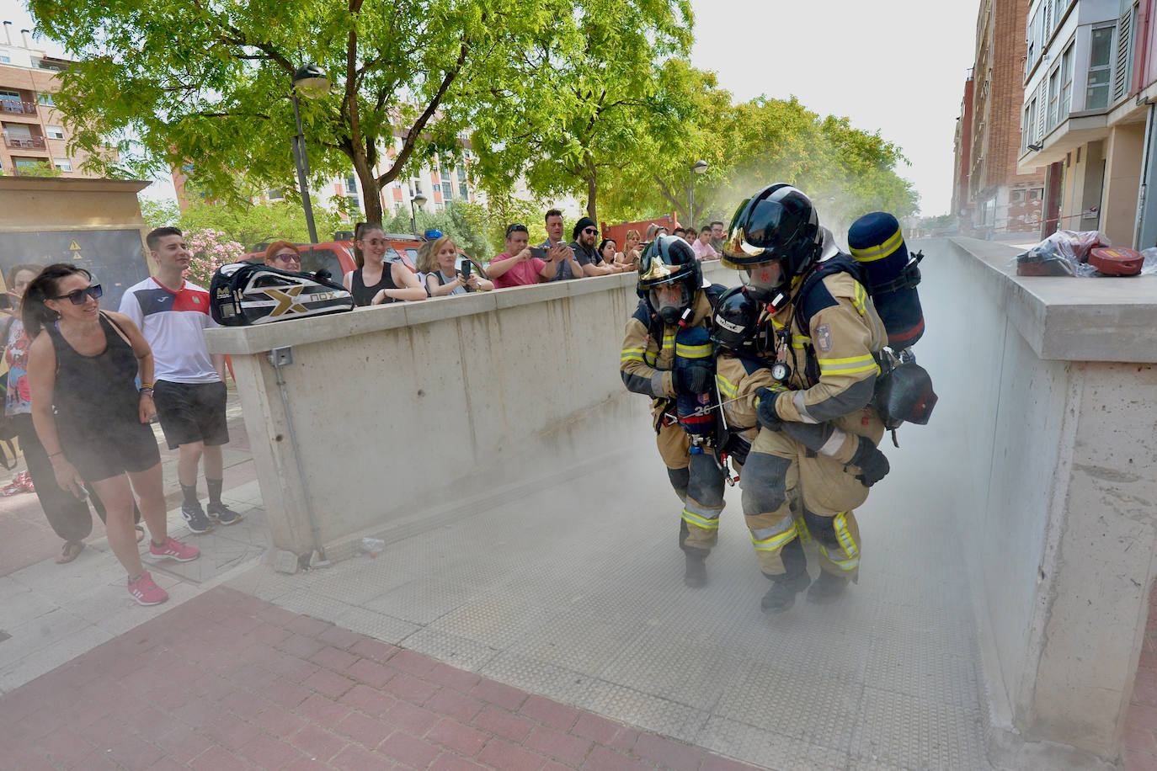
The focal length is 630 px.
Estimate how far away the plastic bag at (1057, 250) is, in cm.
249.6
